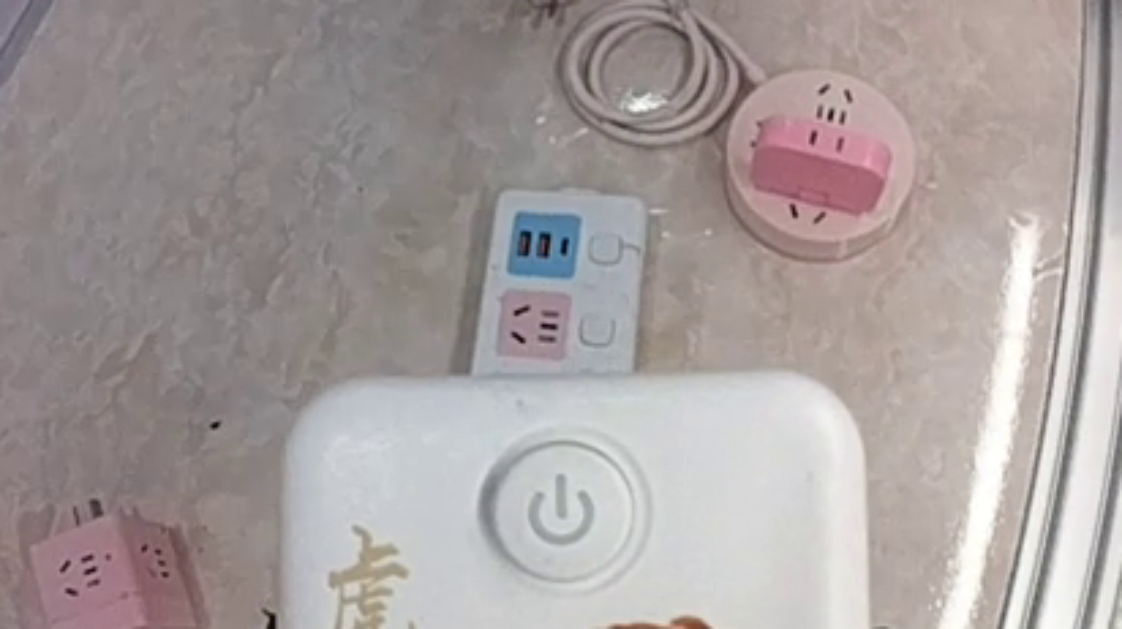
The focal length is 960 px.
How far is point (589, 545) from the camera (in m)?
0.08
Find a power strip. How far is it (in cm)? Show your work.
Location: (562, 292)
Edge pixels: (486, 278), (638, 294)
Size in the image = √((638 − 486)² + (294 − 278)²) = 153 px
Physical size ≈ 7.6 cm
Depth = focal length × physical size ÷ size in the image = 960 × 7.6 ÷ 153 = 47.7 cm
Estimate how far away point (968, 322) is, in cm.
47.1
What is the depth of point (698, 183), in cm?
52.1
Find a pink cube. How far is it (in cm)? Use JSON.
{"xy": [113, 589], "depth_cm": 40.6}
